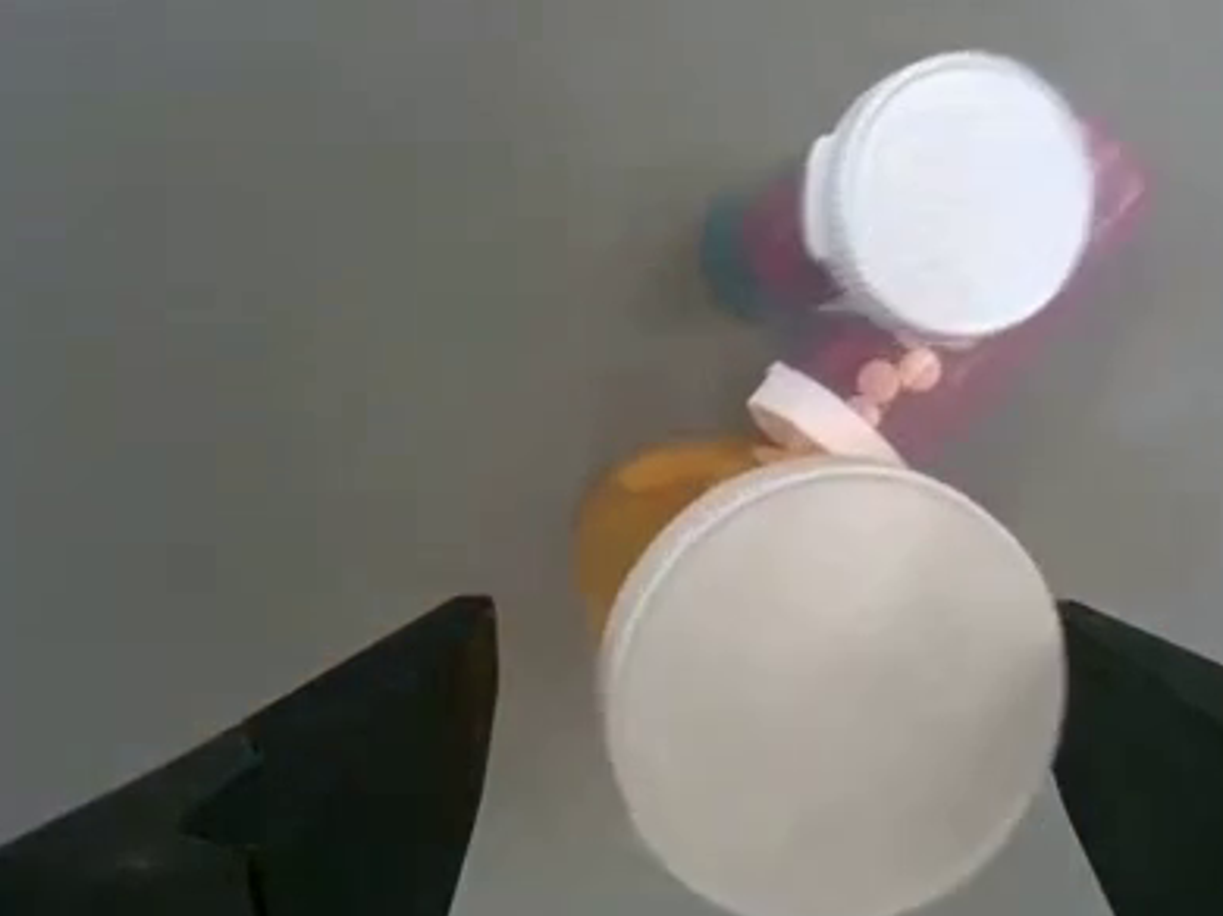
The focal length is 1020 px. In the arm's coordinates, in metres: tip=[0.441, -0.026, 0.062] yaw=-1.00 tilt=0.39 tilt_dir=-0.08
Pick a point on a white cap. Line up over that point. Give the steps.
White cap: at (832, 688)
Where the gripper would land: (770, 642)
Error right in the image ≈ 0.000 m
Error up in the image ≈ 0.000 m
Image right, in the arm's axes = (cos(yaw), sin(yaw)) = (cos(-1.00), sin(-1.00)) = (0.540, -0.841)
Image up, in the arm's axes = (-sin(yaw), cos(yaw)) = (0.841, 0.540)
Move = error right * image right + error up * image up = 0.000 * (0.540, -0.841) + 0.000 * (0.841, 0.540) = (0.000, 0.000) m
New position = tip + move = (0.441, -0.026) + (0.000, 0.000) = (0.441, -0.026) m
Distance to move = sqrt(0.000^2 + 0.000^2) = 0.000 m
Already lined up (within 0.02 m)? 0.000 < 0.02, so yes
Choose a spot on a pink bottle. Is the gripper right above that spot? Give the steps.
Pink bottle: at (951, 189)
Where the gripper would land: (770, 642)
Error right in the image ≈ 0.012 m
Error up in the image ≈ 0.046 m
Image right, in the arm's axes = (cos(yaw), sin(yaw)) = (cos(-1.00), sin(-1.00)) = (0.540, -0.841)
Image up, in the arm's axes = (-sin(yaw), cos(yaw)) = (0.841, 0.540)
Move = error right * image right + error up * image up = 0.012 * (0.540, -0.841) + 0.046 * (0.841, 0.540) = (0.045, 0.015) m
New position = tip + move = (0.441, -0.026) + (0.045, 0.015) = (0.486, -0.011) m
Distance to move = sqrt(0.045^2 + 0.015^2) = 0.047 m
Lined up (within 0.02 m)? 0.047 >= 0.02, so no
